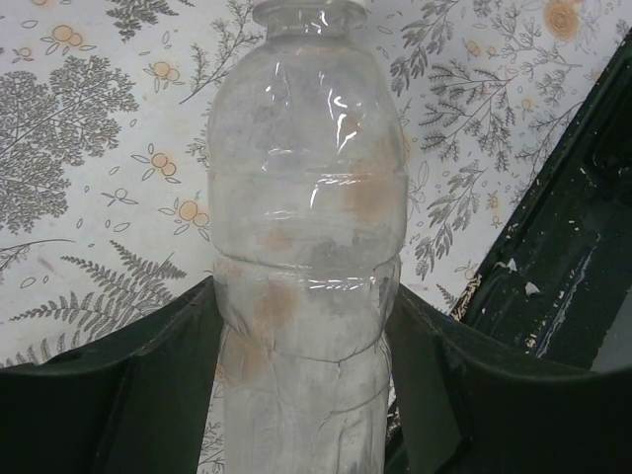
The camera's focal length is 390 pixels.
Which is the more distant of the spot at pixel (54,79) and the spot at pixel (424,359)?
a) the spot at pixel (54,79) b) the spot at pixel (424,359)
a)
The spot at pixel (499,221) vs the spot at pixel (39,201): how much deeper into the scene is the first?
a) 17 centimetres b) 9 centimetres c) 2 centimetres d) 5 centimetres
b)
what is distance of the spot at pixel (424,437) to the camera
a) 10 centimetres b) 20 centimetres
a)
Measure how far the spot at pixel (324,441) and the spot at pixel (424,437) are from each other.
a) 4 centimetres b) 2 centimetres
a)
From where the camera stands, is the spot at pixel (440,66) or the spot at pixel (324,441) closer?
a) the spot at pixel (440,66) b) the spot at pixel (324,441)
b)
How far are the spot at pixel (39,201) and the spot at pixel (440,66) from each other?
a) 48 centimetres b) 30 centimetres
b)
